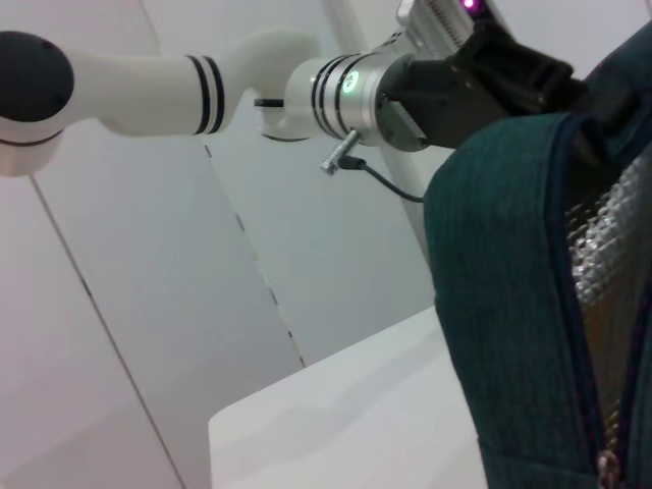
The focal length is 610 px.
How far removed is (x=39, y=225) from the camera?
1.313 meters

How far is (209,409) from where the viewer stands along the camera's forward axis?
1348 millimetres

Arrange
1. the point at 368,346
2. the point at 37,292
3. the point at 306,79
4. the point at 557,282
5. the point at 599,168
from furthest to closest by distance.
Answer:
the point at 37,292
the point at 368,346
the point at 306,79
the point at 599,168
the point at 557,282

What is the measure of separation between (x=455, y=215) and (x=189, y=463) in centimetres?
127.4

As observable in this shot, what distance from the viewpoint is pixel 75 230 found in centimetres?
134.8

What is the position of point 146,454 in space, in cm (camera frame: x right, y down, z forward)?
(-39.8, 44.3, 132.6)

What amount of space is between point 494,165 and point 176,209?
1220mm

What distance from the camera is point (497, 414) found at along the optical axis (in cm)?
21.0

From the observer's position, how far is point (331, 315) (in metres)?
1.363

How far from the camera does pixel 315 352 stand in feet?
4.488

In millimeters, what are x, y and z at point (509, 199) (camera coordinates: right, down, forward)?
(55, -15, 193)

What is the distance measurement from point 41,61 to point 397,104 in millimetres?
208

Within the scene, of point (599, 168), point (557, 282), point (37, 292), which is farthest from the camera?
point (37, 292)

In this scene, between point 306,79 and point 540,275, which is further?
point 306,79

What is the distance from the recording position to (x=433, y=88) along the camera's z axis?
0.315 meters

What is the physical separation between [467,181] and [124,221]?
125.0cm

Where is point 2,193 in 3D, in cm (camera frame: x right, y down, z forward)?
(-69.1, -11.3, 130.5)

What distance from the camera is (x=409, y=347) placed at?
63.9 cm

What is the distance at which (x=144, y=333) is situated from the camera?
1.350 meters

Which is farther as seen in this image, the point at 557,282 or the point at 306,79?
the point at 306,79

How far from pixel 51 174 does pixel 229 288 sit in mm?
454

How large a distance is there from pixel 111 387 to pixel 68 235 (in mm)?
340

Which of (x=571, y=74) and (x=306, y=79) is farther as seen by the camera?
(x=306, y=79)
